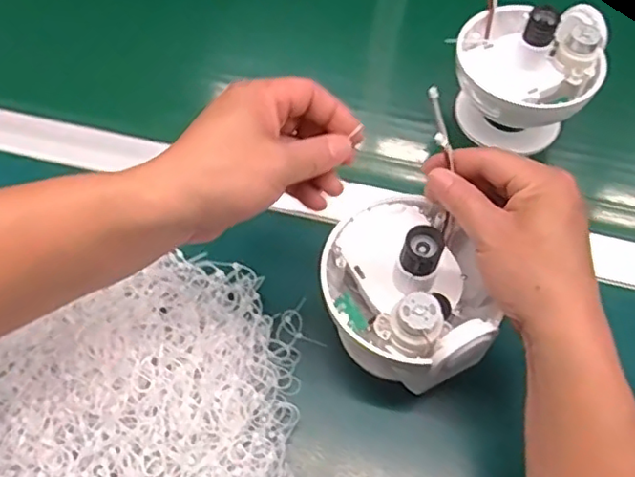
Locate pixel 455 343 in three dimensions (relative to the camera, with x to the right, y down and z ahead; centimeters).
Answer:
(7.8, 6.0, 34.6)

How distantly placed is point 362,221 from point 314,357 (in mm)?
107

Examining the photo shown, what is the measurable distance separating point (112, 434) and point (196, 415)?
0.169 feet

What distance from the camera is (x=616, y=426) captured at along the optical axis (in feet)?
0.98

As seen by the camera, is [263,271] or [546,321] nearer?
[546,321]

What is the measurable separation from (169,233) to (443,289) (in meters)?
0.17

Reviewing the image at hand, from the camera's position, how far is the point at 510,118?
488 millimetres

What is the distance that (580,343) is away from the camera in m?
0.32

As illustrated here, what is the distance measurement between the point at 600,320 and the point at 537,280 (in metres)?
0.04

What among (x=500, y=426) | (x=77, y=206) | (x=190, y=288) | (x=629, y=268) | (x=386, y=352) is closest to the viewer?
(x=77, y=206)

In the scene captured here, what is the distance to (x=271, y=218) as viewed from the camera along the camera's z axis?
0.49 meters

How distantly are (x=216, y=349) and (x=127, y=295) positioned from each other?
0.259 feet

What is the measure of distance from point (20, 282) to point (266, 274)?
7.61 inches

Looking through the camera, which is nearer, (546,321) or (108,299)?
(546,321)

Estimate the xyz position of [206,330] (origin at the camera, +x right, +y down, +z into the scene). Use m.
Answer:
(-0.076, 0.063, 0.417)

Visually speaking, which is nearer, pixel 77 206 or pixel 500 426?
pixel 77 206

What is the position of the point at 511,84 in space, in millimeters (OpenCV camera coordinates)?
(156, -124, 487)

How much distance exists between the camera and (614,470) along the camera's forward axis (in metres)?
0.29

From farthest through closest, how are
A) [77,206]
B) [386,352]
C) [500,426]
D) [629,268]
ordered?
[629,268], [500,426], [386,352], [77,206]

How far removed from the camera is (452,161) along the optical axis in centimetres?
38.3

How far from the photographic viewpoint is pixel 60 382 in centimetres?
39.0

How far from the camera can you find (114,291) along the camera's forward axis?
17.17 inches

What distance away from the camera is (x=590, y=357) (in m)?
0.31
